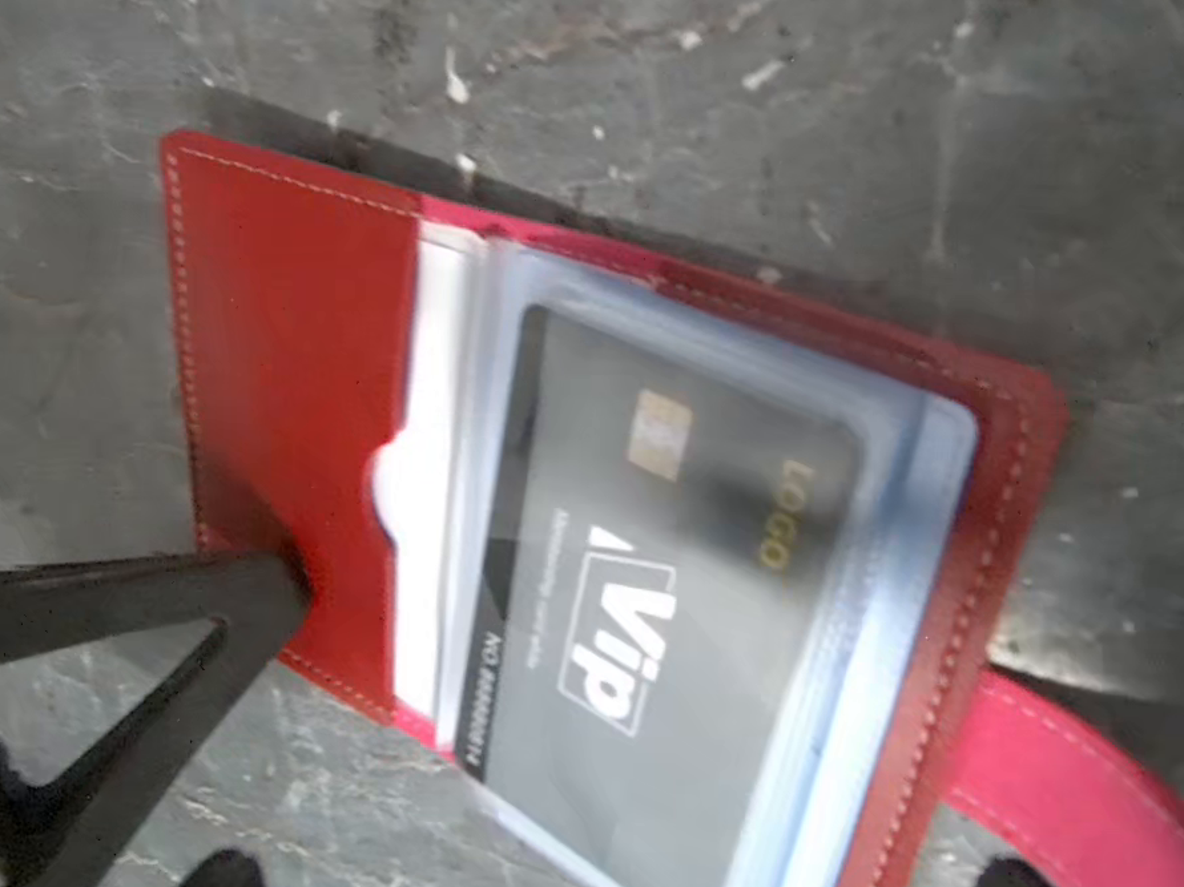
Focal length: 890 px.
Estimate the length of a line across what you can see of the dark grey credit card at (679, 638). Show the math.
Physical span ≈ 5.4 cm
Opposite edges: (480, 580), (794, 672)
Span in the image = √((794 − 480)² + (672 − 580)²) = 327 px
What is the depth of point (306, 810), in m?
0.210
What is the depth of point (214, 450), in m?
0.188
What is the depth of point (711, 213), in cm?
13.2
